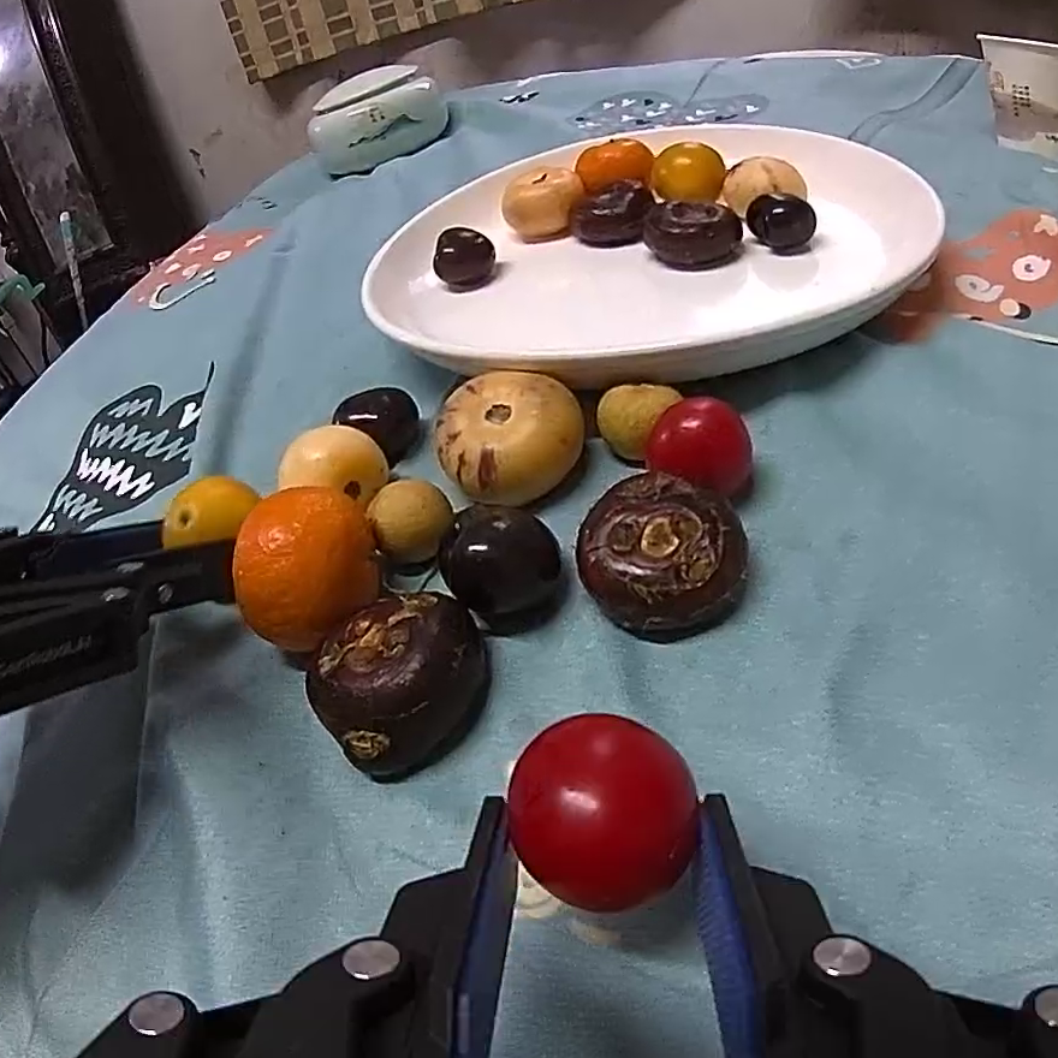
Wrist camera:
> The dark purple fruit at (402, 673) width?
1.7 in
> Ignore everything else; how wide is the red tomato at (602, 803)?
1.1 in
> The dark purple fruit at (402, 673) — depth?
6.5 in
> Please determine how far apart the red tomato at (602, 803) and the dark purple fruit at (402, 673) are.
3.1 in
